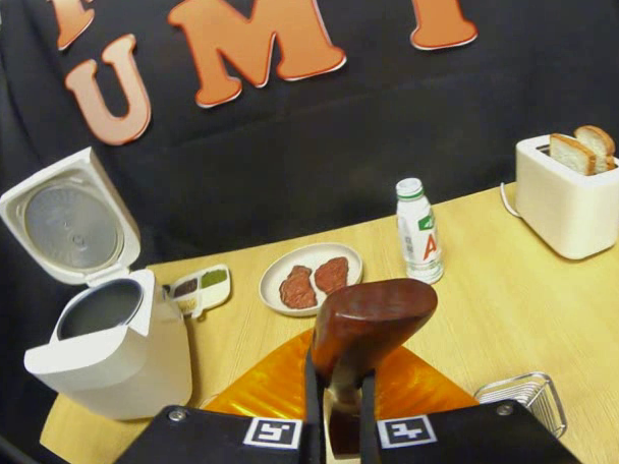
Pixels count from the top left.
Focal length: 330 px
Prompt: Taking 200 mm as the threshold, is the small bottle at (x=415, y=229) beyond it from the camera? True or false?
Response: True.

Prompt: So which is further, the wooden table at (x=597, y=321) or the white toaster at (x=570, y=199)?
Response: That would be the white toaster.

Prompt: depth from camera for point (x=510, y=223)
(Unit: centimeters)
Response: Roughly 55.3 cm from the viewpoint.

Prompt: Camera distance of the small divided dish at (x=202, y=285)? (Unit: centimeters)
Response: The small divided dish at (x=202, y=285) sits about 71.0 cm away.

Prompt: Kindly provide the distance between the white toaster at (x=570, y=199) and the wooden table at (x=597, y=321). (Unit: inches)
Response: It's about 7.9 in.

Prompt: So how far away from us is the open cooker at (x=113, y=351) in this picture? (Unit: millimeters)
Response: Looks like 312 mm.

